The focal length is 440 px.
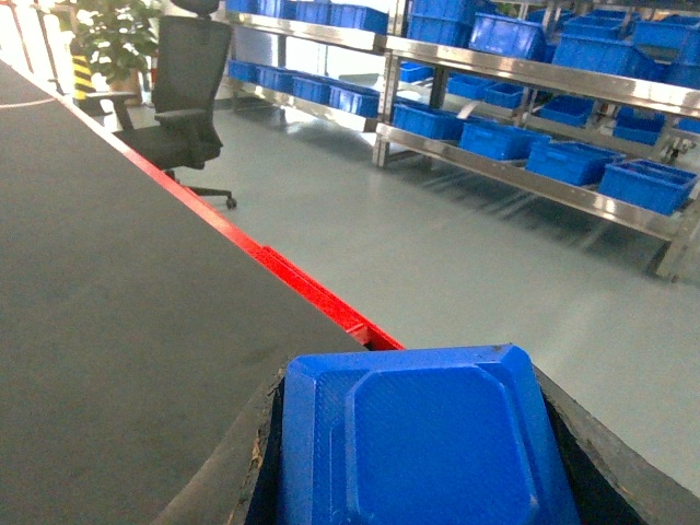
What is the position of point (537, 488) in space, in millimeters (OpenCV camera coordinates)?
(27, 33, 69)

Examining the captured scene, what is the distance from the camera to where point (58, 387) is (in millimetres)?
404

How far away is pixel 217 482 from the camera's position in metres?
0.06

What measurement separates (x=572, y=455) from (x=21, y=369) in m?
0.50

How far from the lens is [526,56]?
232.3 cm

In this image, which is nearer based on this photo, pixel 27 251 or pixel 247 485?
pixel 247 485

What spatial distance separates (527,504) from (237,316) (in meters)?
0.48

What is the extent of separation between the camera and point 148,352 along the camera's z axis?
0.45 metres

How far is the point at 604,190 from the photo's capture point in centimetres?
229.1

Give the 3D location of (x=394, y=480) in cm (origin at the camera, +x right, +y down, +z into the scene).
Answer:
(0.5, 3.1, 6.6)

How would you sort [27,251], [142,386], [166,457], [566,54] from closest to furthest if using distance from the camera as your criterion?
[166,457] < [142,386] < [27,251] < [566,54]

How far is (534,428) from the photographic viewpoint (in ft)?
0.24

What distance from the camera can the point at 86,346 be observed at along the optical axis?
45.3cm

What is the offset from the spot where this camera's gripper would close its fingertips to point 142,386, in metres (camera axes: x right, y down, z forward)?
(-0.214, 0.084, 0.315)

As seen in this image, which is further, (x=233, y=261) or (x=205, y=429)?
(x=233, y=261)

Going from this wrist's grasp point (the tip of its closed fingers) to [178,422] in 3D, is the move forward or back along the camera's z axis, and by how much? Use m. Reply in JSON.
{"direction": "forward", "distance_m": 0.285}

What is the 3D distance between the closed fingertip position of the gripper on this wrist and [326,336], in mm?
405

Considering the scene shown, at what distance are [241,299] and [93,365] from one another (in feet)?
0.57

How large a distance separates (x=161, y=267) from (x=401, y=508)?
0.60 metres

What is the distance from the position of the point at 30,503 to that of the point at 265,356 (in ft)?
0.71

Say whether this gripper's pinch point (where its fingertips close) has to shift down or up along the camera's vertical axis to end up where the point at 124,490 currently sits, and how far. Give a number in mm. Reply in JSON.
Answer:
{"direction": "down", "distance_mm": 140}

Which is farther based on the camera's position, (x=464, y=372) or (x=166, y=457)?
(x=166, y=457)

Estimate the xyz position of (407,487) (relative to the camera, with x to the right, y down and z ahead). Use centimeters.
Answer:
(0.7, 3.1, 6.5)

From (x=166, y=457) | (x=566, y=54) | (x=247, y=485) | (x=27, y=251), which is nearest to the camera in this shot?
(x=247, y=485)

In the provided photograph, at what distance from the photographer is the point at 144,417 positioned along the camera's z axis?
0.39 metres

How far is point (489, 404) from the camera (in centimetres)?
7.2

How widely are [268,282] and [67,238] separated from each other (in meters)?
0.31
